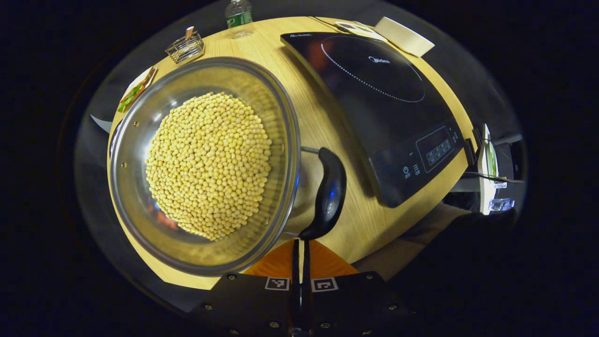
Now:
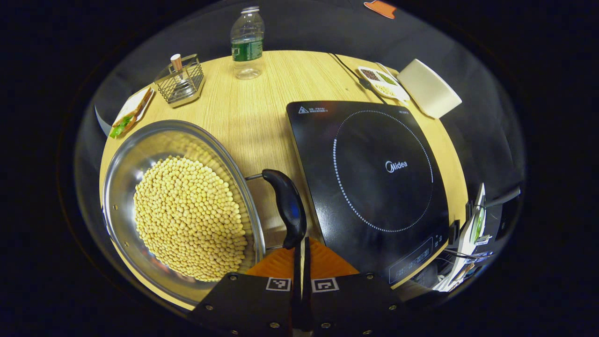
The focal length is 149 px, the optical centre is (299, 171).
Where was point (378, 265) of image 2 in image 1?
[400, 130]
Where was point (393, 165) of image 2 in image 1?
[376, 59]
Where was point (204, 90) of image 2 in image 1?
[207, 50]
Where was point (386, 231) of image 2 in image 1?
[391, 98]
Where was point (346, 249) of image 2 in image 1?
[358, 105]
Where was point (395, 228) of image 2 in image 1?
[399, 98]
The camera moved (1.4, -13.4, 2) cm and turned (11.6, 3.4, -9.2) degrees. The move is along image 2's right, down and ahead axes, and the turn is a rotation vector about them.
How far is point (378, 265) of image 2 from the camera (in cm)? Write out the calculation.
Same point in image 1: (400, 130)
Lens distortion: too large to triangulate
Depth by eye ≈ 12.8 cm
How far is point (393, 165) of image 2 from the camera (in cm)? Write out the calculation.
Same point in image 1: (376, 59)
Lens distortion: too large to triangulate
Depth by eye ≈ 17.2 cm
